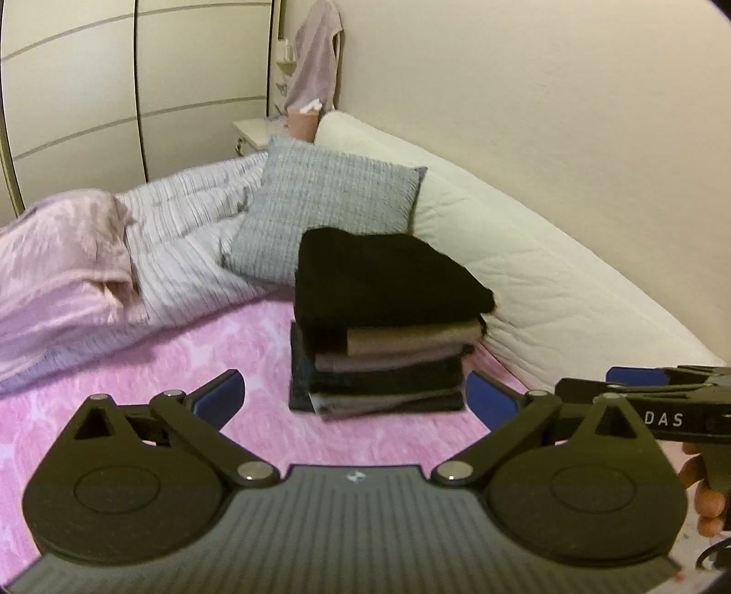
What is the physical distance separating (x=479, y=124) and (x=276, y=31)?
5.046ft

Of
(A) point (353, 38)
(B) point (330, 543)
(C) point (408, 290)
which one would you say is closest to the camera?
(B) point (330, 543)

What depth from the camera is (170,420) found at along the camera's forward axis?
0.074 m

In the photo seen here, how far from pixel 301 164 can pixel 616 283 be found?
0.751m

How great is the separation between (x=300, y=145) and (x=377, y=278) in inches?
19.22

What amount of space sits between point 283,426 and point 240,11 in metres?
2.084

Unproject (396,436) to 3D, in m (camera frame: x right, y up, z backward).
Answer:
(0.071, -0.256, -0.560)

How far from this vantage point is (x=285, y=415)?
1.907 ft

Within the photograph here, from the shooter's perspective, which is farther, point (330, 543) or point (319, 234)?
point (319, 234)

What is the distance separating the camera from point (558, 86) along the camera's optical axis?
0.577 metres

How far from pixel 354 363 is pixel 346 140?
87.0cm

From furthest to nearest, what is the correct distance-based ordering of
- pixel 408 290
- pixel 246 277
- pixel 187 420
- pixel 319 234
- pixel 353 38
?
pixel 353 38
pixel 246 277
pixel 319 234
pixel 408 290
pixel 187 420

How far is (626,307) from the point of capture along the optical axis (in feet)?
1.629

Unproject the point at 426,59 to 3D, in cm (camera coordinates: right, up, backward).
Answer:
(22.2, 73.5, -88.2)

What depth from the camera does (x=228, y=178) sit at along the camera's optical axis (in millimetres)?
1068

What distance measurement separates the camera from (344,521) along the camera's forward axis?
47mm

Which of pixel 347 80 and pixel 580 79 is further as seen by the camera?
pixel 347 80

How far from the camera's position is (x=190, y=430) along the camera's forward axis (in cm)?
7.1

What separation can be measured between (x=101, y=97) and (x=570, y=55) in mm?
2048

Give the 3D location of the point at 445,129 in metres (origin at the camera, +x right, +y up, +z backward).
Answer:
(0.271, 0.489, -0.924)

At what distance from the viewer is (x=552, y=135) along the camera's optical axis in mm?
642

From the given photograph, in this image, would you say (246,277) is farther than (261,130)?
No

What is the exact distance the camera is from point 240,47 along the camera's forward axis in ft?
4.990
